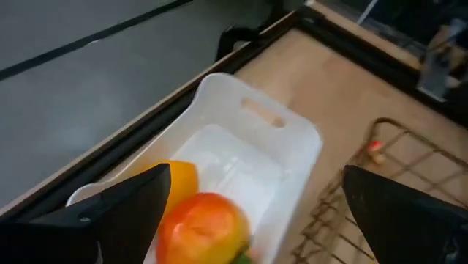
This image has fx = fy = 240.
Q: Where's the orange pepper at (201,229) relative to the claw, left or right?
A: left
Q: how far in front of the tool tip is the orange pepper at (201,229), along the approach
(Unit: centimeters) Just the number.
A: 4.2
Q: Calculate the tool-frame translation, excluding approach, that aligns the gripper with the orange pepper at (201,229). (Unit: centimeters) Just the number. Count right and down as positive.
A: -3.6, 6.9
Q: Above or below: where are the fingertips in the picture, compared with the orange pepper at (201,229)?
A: above
